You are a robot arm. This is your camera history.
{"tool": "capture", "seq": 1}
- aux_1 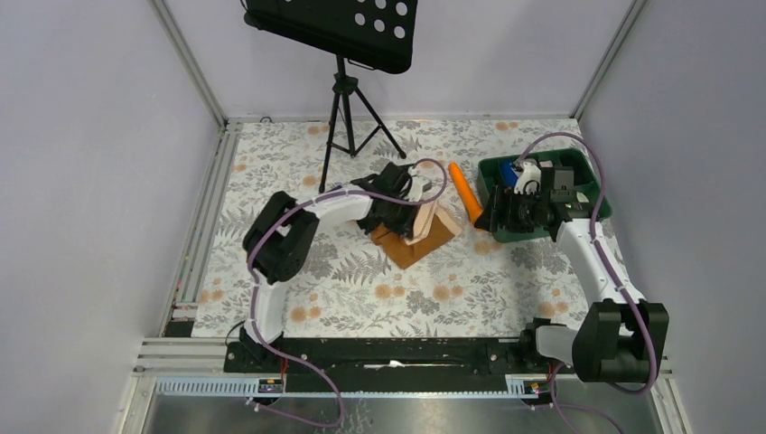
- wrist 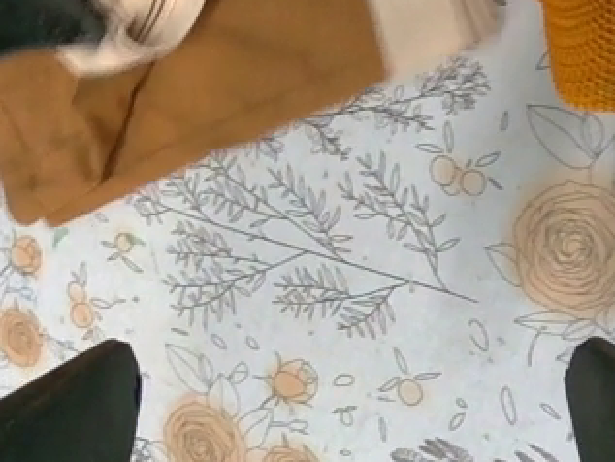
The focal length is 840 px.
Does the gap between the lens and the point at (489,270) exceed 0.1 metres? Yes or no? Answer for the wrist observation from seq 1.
Yes

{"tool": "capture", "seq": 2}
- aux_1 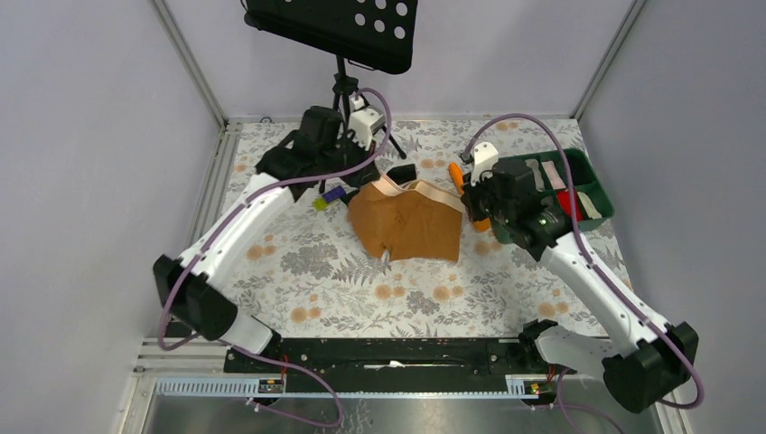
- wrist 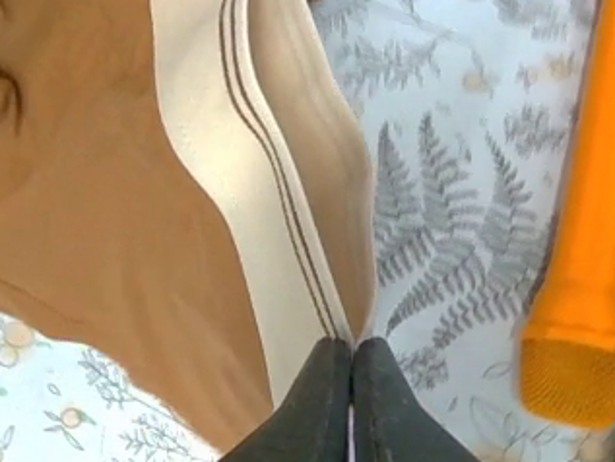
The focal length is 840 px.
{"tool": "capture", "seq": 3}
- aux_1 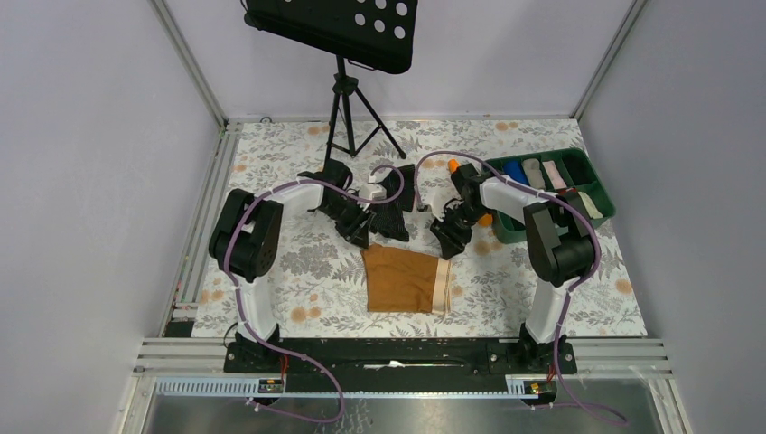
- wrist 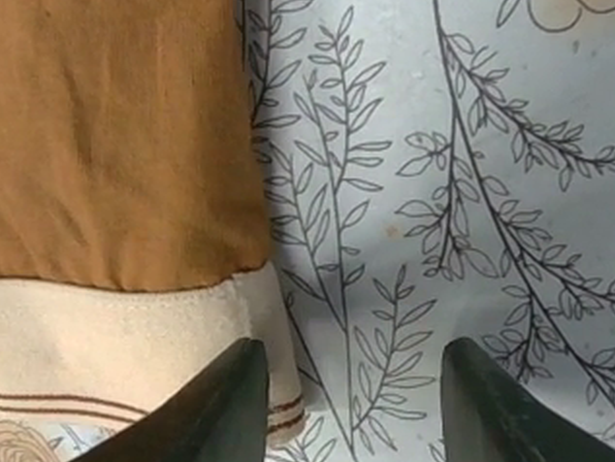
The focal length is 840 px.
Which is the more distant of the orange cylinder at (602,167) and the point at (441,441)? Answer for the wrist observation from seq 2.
The orange cylinder at (602,167)

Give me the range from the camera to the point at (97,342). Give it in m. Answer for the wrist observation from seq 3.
0.162 metres

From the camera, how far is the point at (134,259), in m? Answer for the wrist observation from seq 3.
0.151 metres

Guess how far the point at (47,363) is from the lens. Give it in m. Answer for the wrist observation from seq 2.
0.367 metres

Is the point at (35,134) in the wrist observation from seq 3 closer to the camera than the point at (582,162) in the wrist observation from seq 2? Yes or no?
Yes

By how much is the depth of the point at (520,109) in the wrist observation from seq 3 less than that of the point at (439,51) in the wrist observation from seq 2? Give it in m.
0.259 metres

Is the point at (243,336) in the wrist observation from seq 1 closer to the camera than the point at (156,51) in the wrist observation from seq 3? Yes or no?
No

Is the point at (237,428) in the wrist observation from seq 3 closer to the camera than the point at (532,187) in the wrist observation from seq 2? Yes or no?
Yes

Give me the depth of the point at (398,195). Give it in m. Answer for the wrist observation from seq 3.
0.143 metres

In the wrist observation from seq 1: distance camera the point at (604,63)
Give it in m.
0.196 metres

